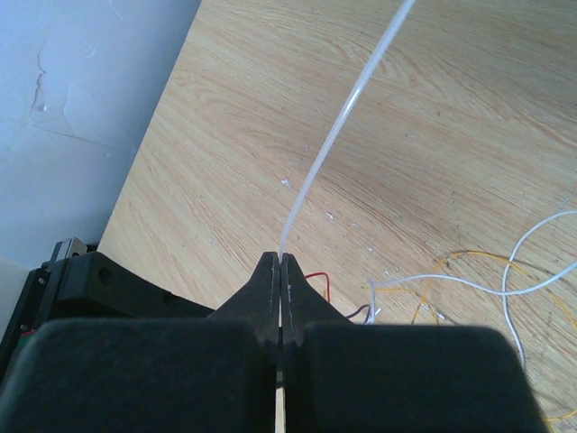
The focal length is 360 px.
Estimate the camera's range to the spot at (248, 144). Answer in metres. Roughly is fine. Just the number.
0.42
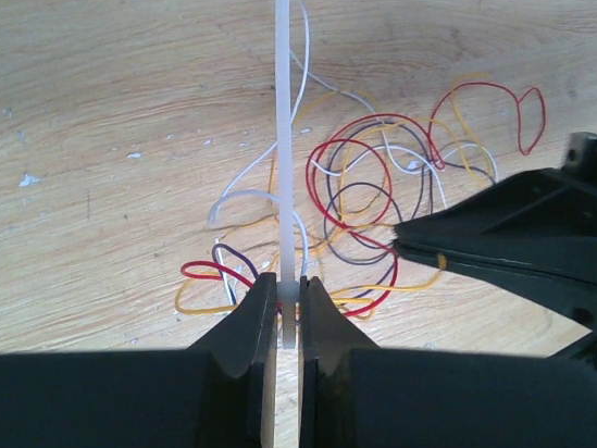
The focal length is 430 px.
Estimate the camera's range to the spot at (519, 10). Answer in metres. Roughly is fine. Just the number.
0.42
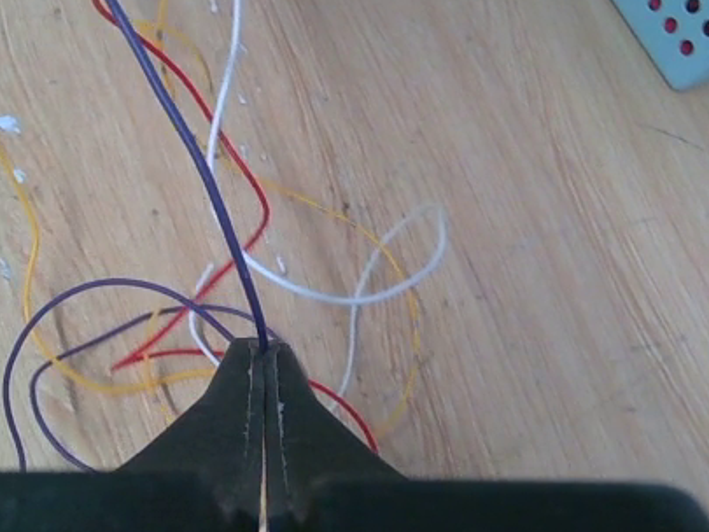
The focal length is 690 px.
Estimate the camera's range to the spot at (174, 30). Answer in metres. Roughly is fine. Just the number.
0.31
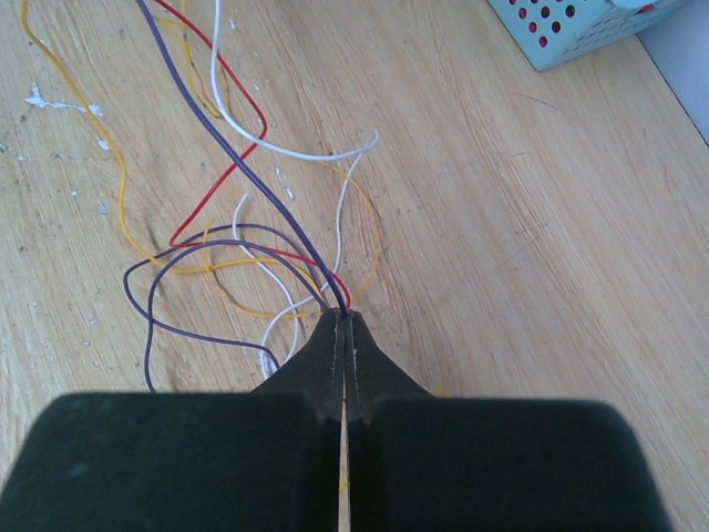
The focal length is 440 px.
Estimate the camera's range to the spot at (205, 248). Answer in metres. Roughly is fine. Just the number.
0.25
